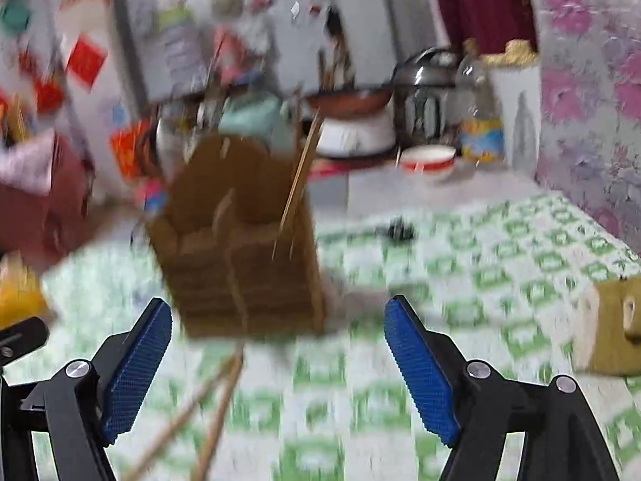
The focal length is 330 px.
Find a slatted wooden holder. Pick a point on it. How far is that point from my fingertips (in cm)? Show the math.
Where the fingertips would meet: at (279, 306), depth ≈ 12.9 cm
Slatted wooden holder: at (215, 232), depth ≈ 26.9 cm
Ahead = object depth - fingertip depth = 26.9 - 12.9 = 14.0 cm
Right of the fingertips ≈ -5.1 cm
Down from the fingertips ≈ -2.2 cm
Straight-line distance = √(ahead² + right² + down²) = √(14.0² + (-5.1)² + (-2.2)²) = 15.1 cm
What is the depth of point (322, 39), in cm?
212.3
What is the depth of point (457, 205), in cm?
50.6
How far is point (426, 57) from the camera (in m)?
0.79
